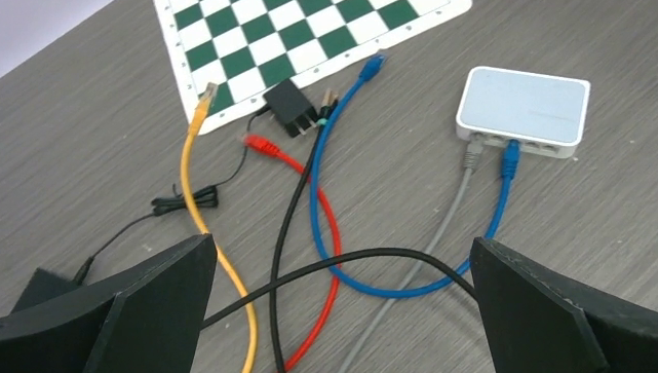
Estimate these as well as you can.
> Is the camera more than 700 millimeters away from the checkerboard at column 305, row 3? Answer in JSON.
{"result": false}
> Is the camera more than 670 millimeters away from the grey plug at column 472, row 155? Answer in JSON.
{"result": false}
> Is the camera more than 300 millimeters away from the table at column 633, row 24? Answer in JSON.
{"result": true}
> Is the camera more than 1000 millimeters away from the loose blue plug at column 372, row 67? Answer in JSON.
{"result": false}
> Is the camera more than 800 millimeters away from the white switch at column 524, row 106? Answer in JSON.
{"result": false}
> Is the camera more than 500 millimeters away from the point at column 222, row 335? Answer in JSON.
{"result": false}
